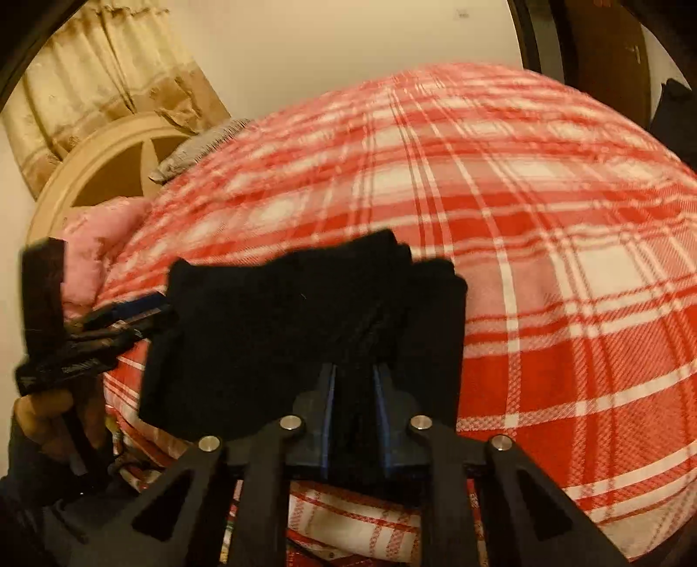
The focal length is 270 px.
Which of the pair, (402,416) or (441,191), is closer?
(402,416)

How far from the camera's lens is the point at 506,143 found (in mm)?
255

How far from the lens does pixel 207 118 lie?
52.63 inches

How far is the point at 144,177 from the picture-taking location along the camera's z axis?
39.43 inches

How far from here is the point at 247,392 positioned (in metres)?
0.146

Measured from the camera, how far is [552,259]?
0.143m

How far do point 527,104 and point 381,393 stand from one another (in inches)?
24.00

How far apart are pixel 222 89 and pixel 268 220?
2.127 m

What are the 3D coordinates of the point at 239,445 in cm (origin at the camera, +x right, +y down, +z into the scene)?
(-3.3, 4.2, 6.5)

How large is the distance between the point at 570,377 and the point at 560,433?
0.030 meters

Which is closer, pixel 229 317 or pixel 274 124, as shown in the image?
pixel 229 317

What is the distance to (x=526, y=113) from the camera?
311mm

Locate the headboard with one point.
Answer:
(109, 166)

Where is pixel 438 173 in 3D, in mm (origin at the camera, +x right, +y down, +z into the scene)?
(91, -133, 249)

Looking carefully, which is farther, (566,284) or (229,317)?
(229,317)

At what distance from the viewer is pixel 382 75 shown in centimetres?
157.5

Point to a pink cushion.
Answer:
[100,244]

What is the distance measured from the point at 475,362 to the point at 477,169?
20.6cm

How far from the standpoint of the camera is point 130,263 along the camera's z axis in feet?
1.615
